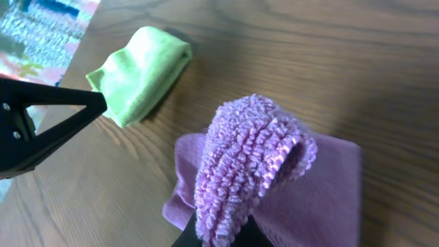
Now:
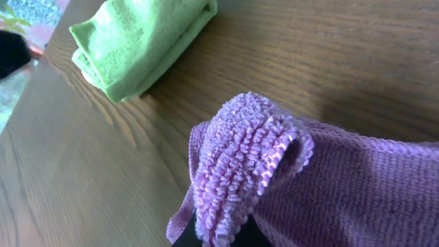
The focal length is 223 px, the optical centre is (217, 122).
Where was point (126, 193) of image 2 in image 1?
[133, 195]
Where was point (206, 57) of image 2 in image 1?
[186, 90]
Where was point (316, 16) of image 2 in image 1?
[253, 59]
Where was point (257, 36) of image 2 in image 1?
[218, 73]
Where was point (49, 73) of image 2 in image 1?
[63, 108]
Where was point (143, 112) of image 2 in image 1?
[143, 133]
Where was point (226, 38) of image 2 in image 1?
[199, 75]
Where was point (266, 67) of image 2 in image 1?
[224, 94]
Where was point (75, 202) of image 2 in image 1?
[93, 209]
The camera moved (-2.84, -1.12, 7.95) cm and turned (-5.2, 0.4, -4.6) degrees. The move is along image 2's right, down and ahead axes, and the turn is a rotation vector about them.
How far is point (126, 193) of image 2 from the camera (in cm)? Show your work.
Same point in image 1: (133, 195)
Lens distortion: small
Without the rotation = (133, 195) rotated by (5.2, -0.4, 4.6) degrees = (129, 167)
Shift in y = 167 − 193 = -26 px
Pixels from centre = 167 − 122 = 45 px
Depth = (focal length × move down − pixels from centre × move ahead) / shift = (223 × (-1.12) − 45 × 7.95) / (-26) = (-249.76 − 357.75) / (-26) = -607.51 / (-26) = 23.4 cm
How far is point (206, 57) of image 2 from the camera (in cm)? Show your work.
Same point in image 1: (186, 90)
Lens distortion: small
Without the rotation = (186, 90) rotated by (5.2, -0.4, 4.6) degrees = (187, 66)
Shift in x = 187 − 206 = -19 px
Pixels from centre = 187 − 217 = -30 px
Depth = (focal length × move right − pixels from centre × move ahead) / shift = (223 × (-2.84) − (-30) × 7.95) / (-19) = (-633.32 − (-238.5)) / (-19) = -394.82 / (-19) = 20.8 cm
